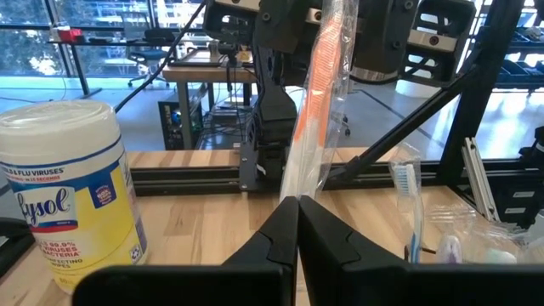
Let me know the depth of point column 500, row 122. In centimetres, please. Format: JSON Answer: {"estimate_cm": 321.7}
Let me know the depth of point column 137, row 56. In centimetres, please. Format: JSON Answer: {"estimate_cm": 371.1}
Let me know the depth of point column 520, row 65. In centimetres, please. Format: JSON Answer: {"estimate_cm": 347.3}
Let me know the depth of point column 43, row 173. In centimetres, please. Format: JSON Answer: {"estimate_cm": 24.8}
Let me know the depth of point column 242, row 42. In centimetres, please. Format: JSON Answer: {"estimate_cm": 20.4}
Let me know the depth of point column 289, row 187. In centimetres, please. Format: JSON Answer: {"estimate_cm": 11.3}
